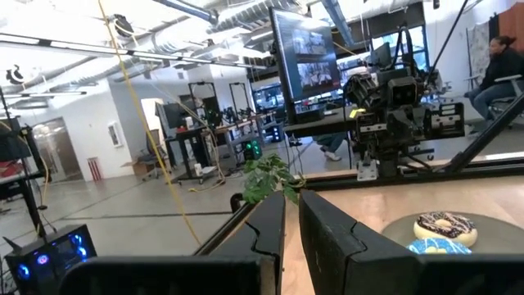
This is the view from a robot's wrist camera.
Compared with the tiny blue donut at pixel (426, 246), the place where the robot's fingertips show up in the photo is higher.
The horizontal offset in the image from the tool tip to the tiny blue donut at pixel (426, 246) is 8.7 inches right.
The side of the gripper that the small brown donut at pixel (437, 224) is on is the right.
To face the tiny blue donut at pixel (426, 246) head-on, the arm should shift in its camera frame down.
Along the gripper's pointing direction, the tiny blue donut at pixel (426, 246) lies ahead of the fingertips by 8.2 inches.
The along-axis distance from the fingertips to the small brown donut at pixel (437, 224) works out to 10.2 inches.
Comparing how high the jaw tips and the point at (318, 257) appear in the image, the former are higher.
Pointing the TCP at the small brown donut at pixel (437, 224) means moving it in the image down.
